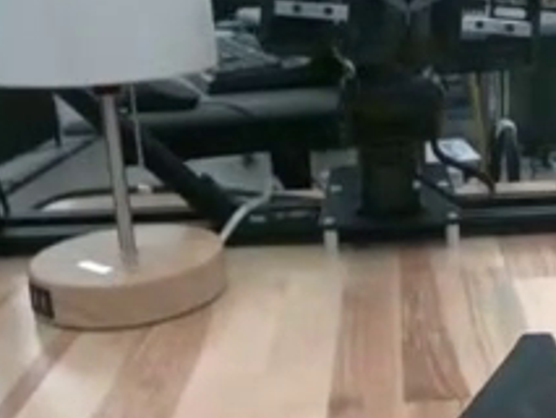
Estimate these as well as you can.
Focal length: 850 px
Comparing how far the spot at pixel (137,309) and the spot at pixel (392,207) are from the camera, the farther is the spot at pixel (392,207).
Straight-line distance, the spot at pixel (137,309) to the spot at pixel (301,11): 23.6 cm.
Between the spot at pixel (123,257) and the spot at pixel (301,11), the lens is nearest to the spot at pixel (301,11).
